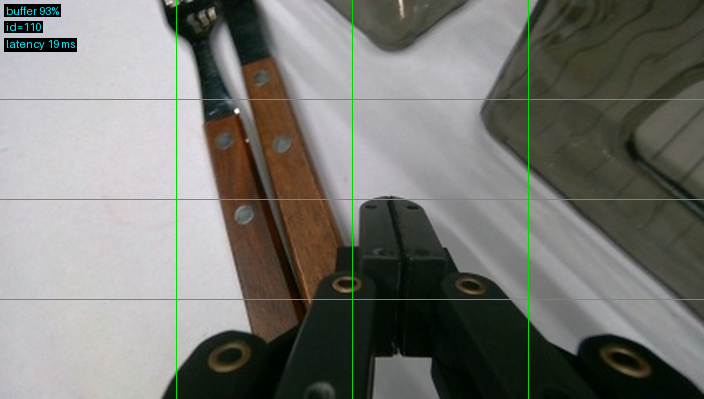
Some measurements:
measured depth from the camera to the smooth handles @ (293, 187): 10.5 centimetres
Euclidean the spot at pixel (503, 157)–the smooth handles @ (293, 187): 7.1 centimetres
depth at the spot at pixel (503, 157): 12.1 centimetres
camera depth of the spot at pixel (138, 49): 14.2 centimetres
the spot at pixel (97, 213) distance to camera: 12.0 centimetres
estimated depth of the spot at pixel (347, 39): 14.0 centimetres
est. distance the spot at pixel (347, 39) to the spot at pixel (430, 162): 6.0 centimetres
